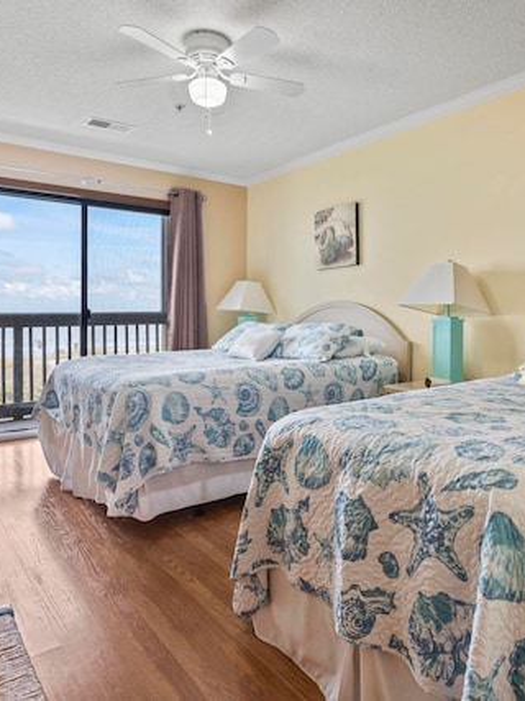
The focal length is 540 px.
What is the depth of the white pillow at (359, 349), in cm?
376.0
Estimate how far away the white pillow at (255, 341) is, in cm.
377.1
